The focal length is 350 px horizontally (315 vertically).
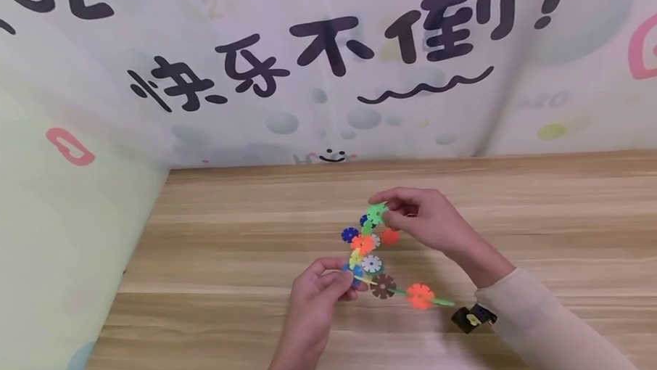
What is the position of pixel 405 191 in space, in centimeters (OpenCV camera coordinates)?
(10.1, 0.9, 46.0)

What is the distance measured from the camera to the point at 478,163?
0.718 m

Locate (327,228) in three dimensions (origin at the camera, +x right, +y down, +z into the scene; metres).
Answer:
(-0.002, 0.090, 0.643)

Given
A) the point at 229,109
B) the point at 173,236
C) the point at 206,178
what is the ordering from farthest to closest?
the point at 206,178 → the point at 173,236 → the point at 229,109

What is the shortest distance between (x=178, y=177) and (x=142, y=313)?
320mm

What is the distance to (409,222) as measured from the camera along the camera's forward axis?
0.443 meters

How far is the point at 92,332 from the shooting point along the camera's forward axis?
55.4cm

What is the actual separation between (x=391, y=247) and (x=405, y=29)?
37.6 cm

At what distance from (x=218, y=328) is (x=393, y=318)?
0.271 metres

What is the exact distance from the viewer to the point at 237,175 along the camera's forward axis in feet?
2.455

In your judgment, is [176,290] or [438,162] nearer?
[176,290]

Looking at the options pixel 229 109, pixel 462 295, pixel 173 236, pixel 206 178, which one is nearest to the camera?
pixel 462 295

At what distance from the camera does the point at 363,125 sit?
0.625m

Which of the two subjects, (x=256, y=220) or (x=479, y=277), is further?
(x=256, y=220)

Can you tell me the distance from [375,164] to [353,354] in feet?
1.308

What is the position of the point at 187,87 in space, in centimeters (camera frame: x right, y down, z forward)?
(-21.8, -16.6, 52.8)

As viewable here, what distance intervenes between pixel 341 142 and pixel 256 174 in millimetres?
203

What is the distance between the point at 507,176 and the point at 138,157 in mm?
706

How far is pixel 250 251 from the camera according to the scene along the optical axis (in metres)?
0.622

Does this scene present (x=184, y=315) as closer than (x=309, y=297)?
No

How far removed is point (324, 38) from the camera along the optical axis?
469 millimetres

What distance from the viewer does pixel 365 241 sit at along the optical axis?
0.474 m

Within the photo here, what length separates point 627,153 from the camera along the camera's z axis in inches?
27.97
